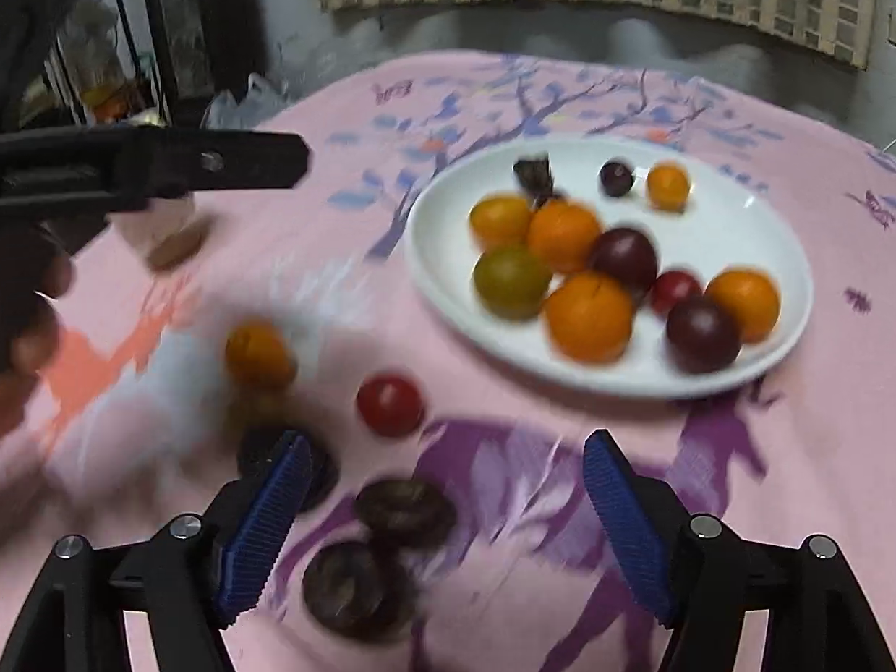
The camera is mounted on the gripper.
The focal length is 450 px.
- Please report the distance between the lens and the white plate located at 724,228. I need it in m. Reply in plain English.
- The depth of the white plate located at 724,228 is 0.271 meters.
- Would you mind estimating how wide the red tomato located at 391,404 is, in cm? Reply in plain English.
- The physical width of the red tomato located at 391,404 comes out to 2.9 centimeters.
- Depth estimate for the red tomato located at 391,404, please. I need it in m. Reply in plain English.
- The red tomato located at 391,404 has a depth from the camera of 0.191 meters.
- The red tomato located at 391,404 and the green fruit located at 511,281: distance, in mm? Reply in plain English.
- The straight-line distance between the red tomato located at 391,404 and the green fruit located at 511,281 is 83 millimeters.
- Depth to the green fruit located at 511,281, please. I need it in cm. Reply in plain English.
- The green fruit located at 511,281 lies at roughly 21.7 centimeters from the camera.
